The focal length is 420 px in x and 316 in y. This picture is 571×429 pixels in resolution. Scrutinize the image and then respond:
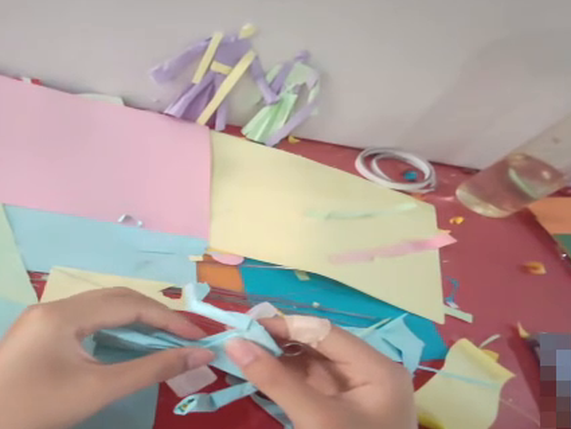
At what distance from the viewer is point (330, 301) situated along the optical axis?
0.369 metres

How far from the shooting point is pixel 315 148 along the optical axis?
0.572 meters

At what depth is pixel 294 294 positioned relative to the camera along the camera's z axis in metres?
0.359

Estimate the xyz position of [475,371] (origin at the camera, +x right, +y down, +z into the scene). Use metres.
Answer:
(0.143, 0.166, 0.370)

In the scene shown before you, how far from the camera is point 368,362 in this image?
21.0cm

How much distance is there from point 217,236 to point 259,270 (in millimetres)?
52

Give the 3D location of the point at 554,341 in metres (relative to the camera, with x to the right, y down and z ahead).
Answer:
(0.217, 0.148, 0.427)

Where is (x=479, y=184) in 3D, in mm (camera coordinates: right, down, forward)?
(209, -38, 602)

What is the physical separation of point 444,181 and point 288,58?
28.3 cm

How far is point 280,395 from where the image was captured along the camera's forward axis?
0.186 metres

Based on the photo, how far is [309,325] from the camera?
0.212m

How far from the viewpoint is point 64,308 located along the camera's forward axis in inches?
6.45

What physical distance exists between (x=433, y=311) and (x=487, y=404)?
104 millimetres

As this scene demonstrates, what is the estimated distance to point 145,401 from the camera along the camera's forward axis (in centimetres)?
22.9

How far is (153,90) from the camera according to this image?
0.464 meters
